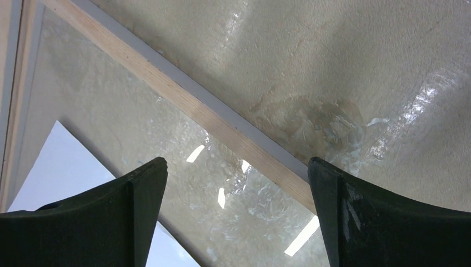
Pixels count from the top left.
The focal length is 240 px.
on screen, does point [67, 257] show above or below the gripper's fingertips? Point [67, 257] appears below the gripper's fingertips in the frame.
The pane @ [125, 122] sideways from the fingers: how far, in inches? Estimate: 3.8 in left.
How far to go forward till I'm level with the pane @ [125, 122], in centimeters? Something like 5.6 cm.
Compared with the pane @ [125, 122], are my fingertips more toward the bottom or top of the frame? The fingertips are closer to the bottom edge than the pane @ [125, 122].
